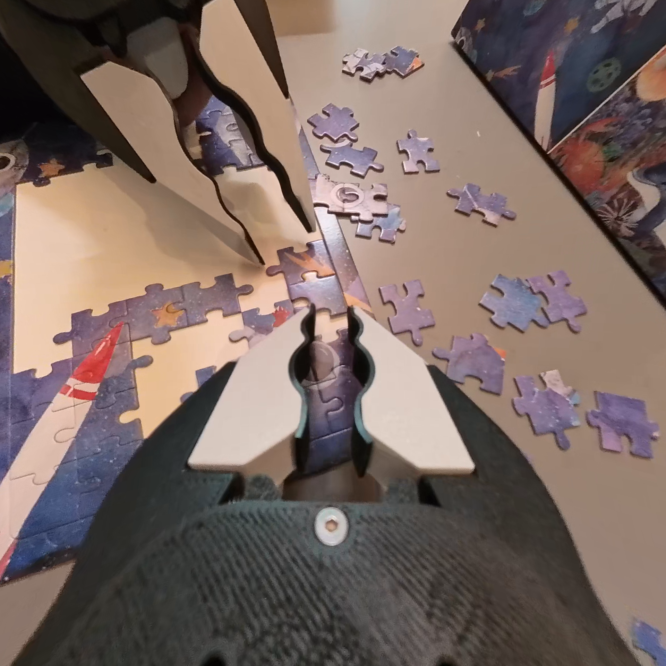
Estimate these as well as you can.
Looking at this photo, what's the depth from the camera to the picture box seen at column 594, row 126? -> About 18.9cm from the camera.
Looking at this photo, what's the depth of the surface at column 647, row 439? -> About 15.3cm from the camera.
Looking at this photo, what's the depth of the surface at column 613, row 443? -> About 15.2cm from the camera.
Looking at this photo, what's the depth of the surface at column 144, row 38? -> About 12.4cm from the camera.
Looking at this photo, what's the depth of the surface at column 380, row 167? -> About 20.6cm from the camera.
